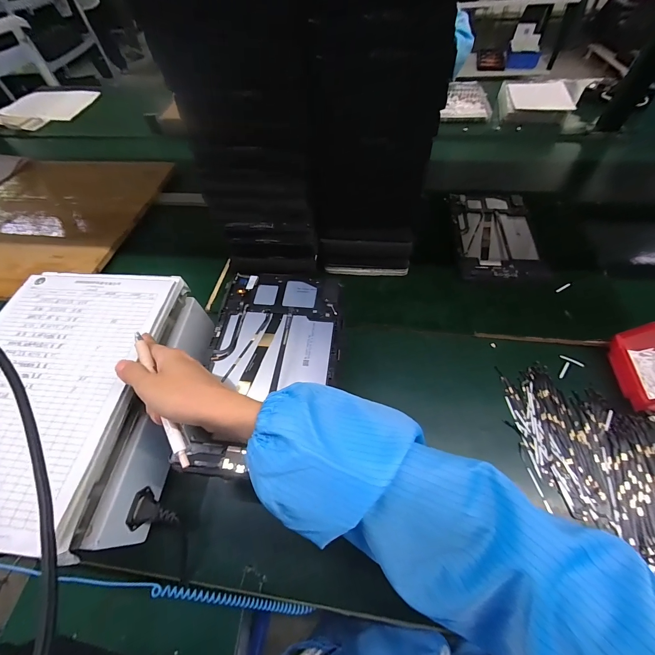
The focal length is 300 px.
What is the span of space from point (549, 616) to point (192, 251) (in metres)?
0.78

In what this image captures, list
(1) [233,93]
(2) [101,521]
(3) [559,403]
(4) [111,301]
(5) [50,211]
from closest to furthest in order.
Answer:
(2) [101,521], (1) [233,93], (4) [111,301], (3) [559,403], (5) [50,211]

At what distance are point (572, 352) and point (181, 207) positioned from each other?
0.80m

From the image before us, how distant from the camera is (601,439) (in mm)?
393

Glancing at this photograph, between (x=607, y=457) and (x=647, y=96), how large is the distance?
1192 millimetres

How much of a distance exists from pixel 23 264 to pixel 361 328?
2.332ft

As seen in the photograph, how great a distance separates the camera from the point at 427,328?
1.630 ft

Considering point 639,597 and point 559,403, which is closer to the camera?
point 639,597

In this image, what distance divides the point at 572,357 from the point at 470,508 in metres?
0.38

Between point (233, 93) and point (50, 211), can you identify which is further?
point (50, 211)

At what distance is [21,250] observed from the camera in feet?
2.17

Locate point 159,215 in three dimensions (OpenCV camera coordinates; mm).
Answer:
(-377, -252, 677)

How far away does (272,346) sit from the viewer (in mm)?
357

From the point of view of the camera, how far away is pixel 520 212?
636mm

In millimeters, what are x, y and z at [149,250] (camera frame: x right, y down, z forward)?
(-403, -174, 683)

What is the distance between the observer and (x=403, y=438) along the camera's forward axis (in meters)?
0.23

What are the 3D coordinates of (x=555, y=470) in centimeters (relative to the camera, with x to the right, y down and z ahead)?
(28.4, 17.8, 37.6)

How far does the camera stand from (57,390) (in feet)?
1.06

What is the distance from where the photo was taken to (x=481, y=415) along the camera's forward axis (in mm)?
426

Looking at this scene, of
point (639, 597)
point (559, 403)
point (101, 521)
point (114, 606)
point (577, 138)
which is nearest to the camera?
point (639, 597)

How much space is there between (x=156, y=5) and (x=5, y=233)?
729mm

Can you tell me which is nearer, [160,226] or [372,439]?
[372,439]

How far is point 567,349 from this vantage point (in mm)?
463
